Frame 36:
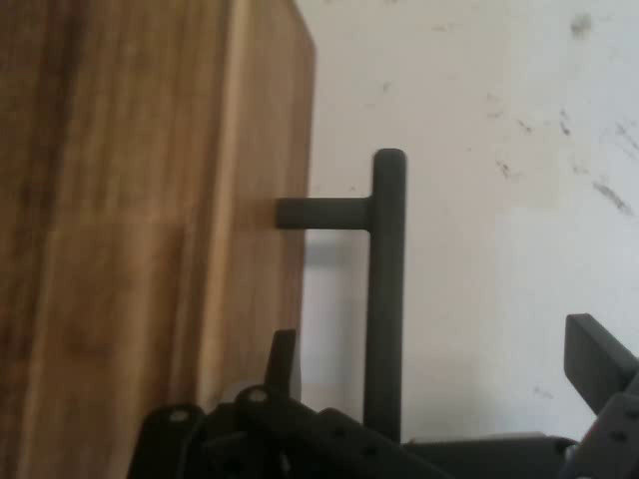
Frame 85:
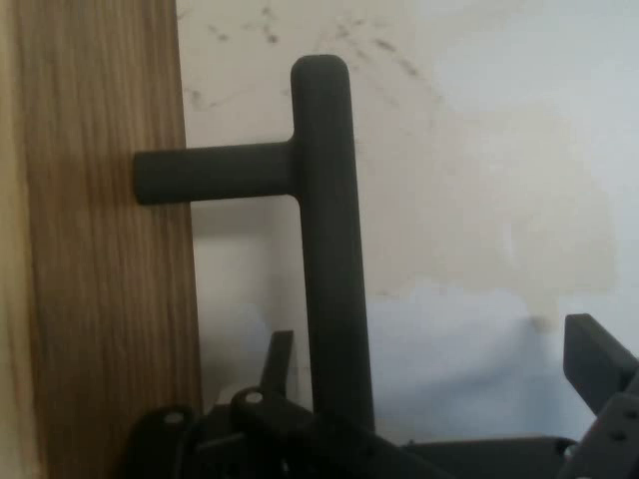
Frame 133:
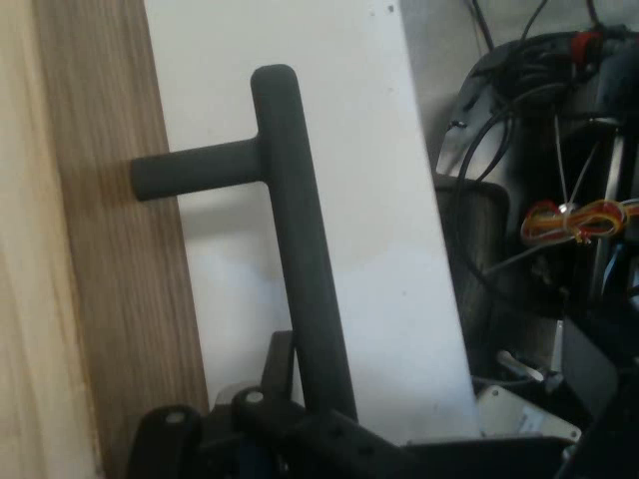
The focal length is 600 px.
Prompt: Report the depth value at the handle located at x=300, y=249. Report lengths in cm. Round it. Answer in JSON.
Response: {"result_cm": 17}

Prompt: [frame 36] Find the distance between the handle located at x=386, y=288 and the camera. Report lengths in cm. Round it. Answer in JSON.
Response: {"result_cm": 25}

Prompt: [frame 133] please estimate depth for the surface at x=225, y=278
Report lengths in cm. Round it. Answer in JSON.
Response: {"result_cm": 25}

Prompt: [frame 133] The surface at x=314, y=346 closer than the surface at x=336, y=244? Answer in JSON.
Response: {"result": true}

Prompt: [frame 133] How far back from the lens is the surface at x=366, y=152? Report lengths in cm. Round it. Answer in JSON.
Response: {"result_cm": 26}

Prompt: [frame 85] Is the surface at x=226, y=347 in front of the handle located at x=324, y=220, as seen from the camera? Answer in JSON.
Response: {"result": false}

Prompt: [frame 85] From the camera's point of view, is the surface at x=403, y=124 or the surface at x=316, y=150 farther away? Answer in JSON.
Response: {"result": "surface at x=403, y=124"}

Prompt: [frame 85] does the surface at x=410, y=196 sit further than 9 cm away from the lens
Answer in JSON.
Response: {"result": true}

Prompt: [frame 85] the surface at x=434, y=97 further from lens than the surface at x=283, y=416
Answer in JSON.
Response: {"result": true}

